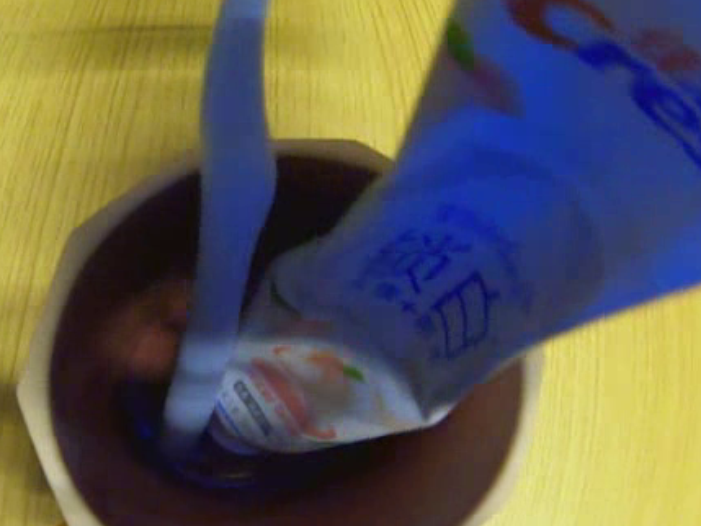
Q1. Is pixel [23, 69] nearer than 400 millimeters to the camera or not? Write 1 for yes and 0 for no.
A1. 1

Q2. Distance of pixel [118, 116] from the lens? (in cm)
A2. ~17.7 centimeters

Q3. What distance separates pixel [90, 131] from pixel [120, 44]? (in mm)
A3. ~51 millimeters

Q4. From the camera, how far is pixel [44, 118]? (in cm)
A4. ~17.0 centimeters

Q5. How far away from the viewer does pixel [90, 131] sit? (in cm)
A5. ~17.3 centimeters

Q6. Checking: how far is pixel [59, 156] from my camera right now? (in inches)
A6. ~6.6 inches

